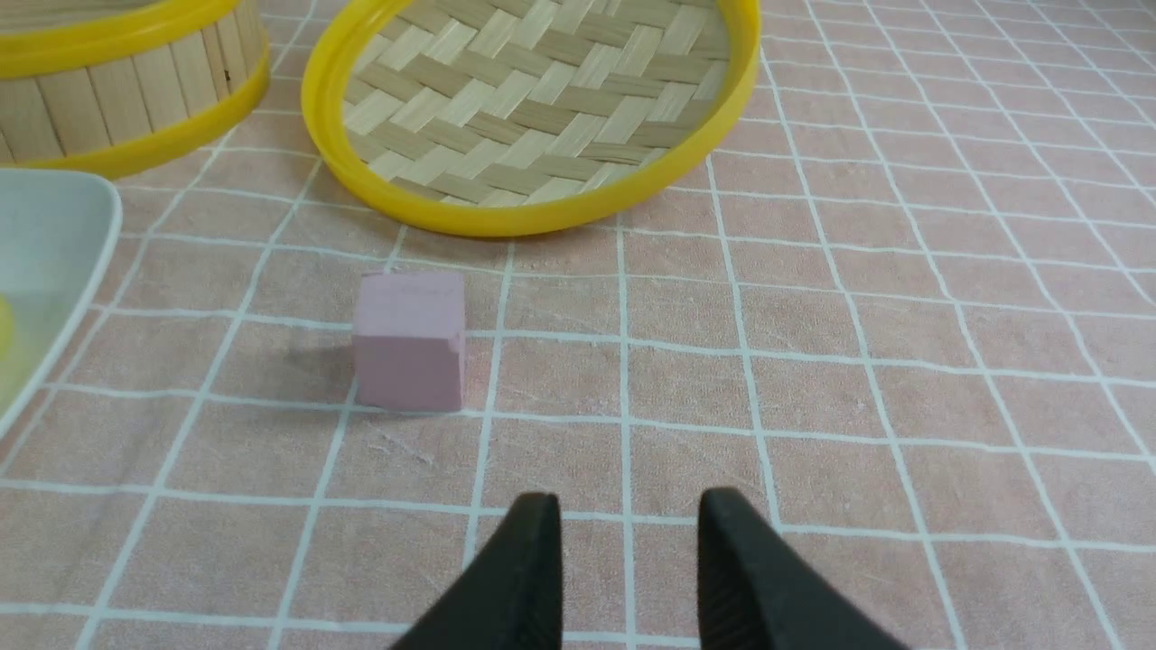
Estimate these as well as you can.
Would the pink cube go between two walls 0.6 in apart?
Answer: No.
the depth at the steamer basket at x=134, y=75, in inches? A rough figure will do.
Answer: About 14 in.
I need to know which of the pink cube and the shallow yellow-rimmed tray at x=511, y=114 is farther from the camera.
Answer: The shallow yellow-rimmed tray.
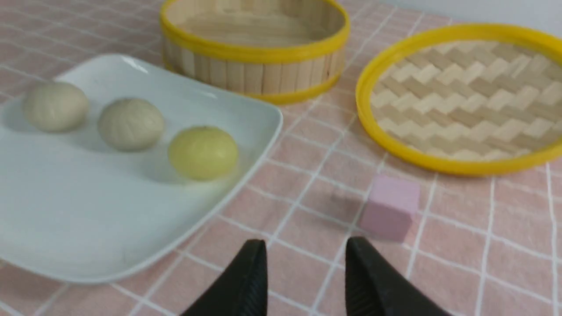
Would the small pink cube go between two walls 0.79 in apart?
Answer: No.
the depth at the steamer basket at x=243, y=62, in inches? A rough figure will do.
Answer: About 16 in.
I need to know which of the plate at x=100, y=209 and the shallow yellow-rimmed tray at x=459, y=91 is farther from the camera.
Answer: The shallow yellow-rimmed tray.
